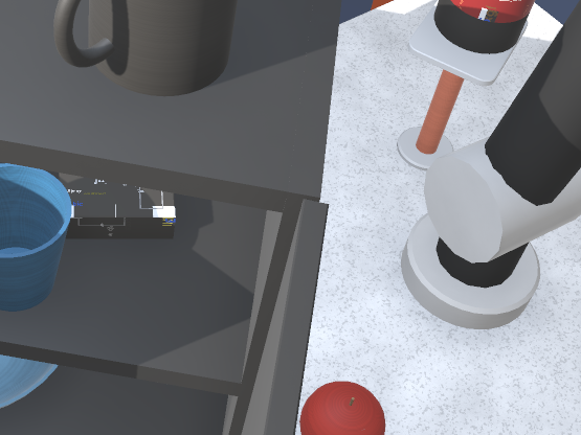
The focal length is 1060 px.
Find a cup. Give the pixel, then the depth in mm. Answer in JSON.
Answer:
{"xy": [10, 226], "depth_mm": 742}

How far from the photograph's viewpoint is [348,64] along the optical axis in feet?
4.184

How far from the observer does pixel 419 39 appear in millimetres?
1047

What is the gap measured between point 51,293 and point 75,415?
204mm

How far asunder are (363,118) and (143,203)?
0.499 m

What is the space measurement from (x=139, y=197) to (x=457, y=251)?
34.9 centimetres

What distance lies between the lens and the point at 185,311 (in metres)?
0.751

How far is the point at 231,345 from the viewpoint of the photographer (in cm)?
73.9

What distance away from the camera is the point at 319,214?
56.0 centimetres

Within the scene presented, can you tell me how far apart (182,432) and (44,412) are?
0.394 feet

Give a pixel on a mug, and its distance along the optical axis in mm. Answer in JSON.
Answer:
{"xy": [153, 19], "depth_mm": 553}

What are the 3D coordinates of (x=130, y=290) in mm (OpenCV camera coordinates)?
(-114, 52, 754)

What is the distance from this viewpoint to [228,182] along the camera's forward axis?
56.5cm

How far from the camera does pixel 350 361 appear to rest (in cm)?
100.9

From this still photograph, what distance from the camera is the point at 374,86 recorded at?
4.127 feet

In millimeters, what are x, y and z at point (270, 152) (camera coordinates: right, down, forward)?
(-11, -36, 583)
